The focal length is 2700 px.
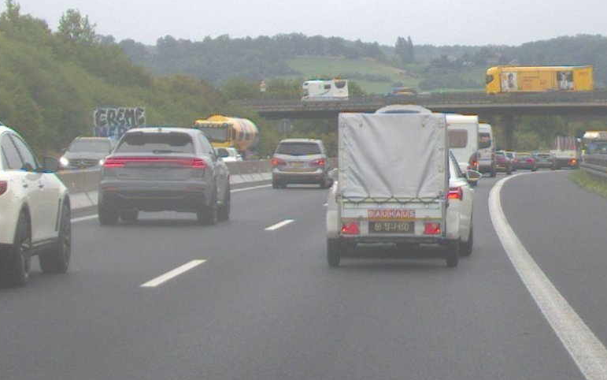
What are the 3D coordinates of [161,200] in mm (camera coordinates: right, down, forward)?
(-2415, 183, 46141)

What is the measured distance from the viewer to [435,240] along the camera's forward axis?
31321mm

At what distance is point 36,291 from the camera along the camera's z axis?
25793 millimetres

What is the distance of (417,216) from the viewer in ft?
99.8

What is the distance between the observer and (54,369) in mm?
17710

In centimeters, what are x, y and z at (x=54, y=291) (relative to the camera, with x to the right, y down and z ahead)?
(-238, 96, 2598)

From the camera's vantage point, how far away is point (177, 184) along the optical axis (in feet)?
151

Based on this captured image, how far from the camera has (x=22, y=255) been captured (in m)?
25.7

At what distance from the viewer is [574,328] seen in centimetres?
2141

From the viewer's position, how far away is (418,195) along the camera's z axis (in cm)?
3043

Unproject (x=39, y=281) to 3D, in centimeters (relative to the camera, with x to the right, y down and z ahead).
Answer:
(-250, 86, 2573)

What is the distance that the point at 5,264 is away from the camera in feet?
84.0
